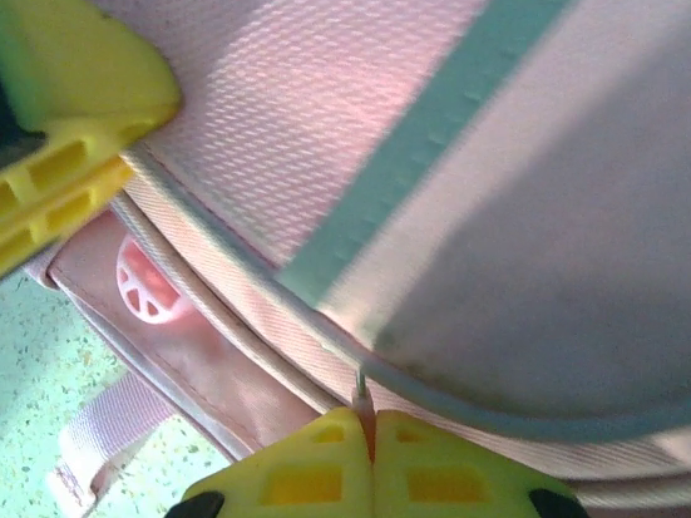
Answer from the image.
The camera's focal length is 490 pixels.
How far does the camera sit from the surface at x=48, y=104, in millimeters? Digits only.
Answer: 70
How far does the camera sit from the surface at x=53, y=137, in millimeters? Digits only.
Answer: 73
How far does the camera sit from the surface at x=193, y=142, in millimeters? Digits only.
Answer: 93
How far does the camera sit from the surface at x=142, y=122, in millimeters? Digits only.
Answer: 88
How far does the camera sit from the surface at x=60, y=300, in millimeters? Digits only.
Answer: 222
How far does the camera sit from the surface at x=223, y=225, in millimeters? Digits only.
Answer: 94
